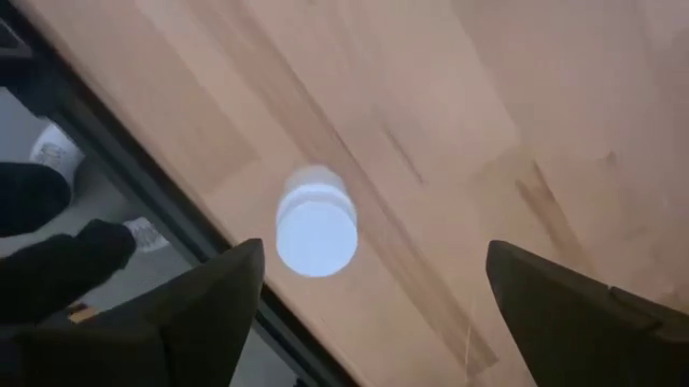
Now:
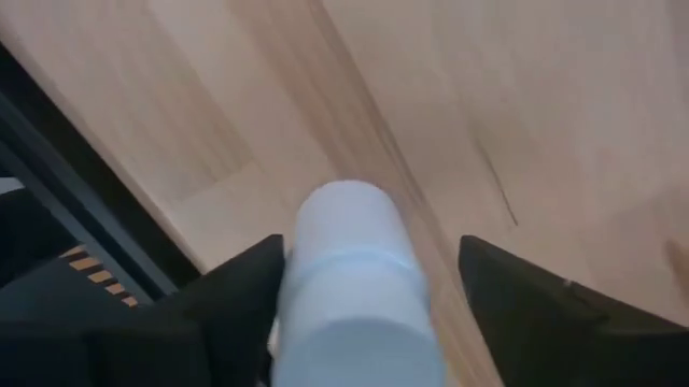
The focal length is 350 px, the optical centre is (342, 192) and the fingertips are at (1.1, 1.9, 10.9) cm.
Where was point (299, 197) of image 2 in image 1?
[285, 176]
